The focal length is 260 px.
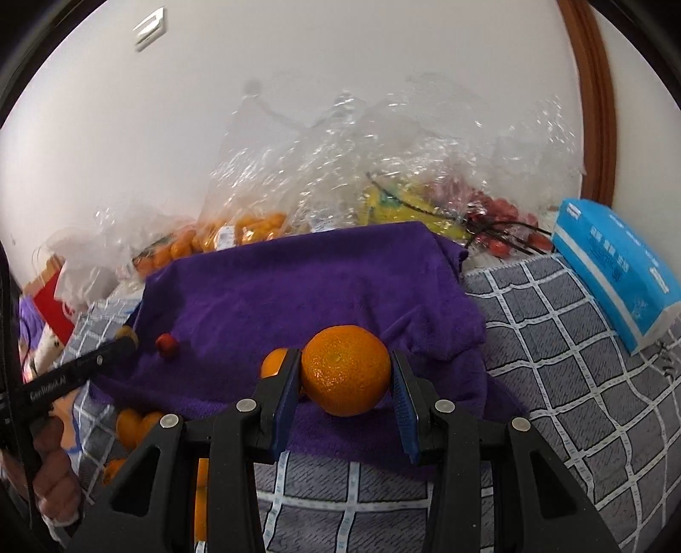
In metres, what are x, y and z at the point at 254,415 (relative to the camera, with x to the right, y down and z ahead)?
(-0.029, 0.039, 0.072)

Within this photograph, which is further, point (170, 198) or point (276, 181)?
point (170, 198)

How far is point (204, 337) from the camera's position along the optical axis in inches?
8.79

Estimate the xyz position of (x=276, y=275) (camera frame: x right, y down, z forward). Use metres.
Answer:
(-0.077, -0.016, 0.286)

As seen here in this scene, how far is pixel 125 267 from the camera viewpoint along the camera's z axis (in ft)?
1.13

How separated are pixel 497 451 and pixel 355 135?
0.33 meters

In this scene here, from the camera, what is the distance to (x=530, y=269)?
20.5 centimetres

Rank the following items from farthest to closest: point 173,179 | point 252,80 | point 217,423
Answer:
point 173,179 > point 252,80 > point 217,423

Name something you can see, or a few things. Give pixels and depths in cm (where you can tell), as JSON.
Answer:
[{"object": "blue tissue pack", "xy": [613, 272]}, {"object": "little red fruit", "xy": [166, 345], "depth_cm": 19.9}, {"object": "large orange", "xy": [346, 369], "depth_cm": 10.0}, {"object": "grey checked cloth", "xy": [575, 383]}]

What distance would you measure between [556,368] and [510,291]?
0.276 feet

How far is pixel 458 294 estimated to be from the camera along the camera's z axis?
6.36 inches

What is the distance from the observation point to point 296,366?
0.10 meters

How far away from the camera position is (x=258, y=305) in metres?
0.25

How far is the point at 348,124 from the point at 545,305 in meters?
0.32

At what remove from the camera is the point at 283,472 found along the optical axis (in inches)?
4.81

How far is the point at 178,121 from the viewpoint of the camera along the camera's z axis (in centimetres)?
33.1

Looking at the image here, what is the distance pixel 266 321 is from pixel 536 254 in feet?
0.93

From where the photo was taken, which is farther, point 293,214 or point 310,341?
point 293,214
